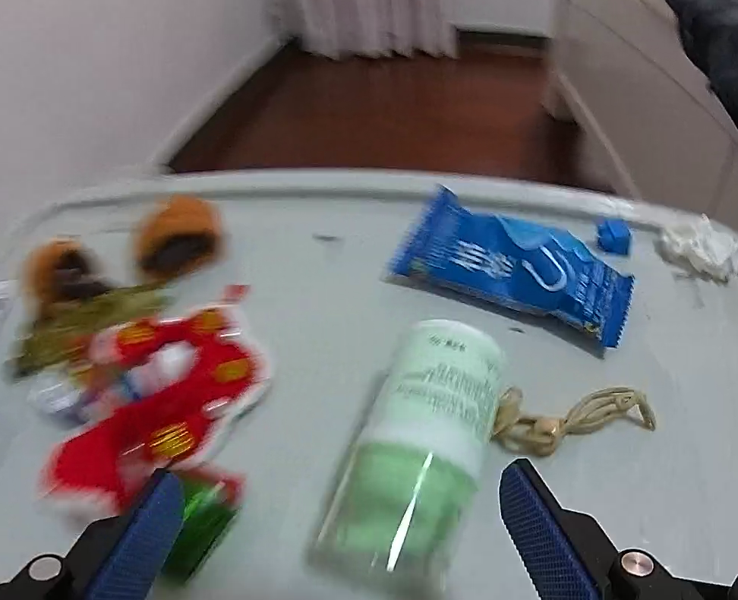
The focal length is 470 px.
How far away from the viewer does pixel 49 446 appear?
0.199m

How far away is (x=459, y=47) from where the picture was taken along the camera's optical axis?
5.538 ft

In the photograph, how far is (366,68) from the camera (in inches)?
63.29

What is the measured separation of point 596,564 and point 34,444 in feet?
0.865

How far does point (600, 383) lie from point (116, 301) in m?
0.260

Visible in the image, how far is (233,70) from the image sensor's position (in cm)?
131.1

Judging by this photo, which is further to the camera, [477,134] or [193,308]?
[477,134]

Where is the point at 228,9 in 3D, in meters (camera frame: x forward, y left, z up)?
(1.223, 0.419, 0.933)

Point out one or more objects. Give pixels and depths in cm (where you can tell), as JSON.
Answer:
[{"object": "blue wrapper", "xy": [515, 268], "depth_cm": 22.9}, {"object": "crumpled white tissue", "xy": [700, 251], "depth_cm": 23.5}, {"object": "beige cord", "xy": [572, 420]}, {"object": "clear green cylinder container", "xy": [416, 445]}]

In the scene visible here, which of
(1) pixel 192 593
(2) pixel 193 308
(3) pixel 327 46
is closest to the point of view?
(1) pixel 192 593

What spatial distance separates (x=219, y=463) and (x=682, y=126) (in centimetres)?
63.8

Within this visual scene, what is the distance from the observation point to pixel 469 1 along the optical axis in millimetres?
1546

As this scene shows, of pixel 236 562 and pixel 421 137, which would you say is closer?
pixel 236 562

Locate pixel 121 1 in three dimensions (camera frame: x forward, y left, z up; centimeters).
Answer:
(74.2, 50.3, 65.5)

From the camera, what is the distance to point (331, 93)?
4.788 feet

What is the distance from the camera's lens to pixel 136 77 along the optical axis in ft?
2.794

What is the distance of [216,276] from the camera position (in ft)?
0.898

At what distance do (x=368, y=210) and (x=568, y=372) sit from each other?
0.539ft
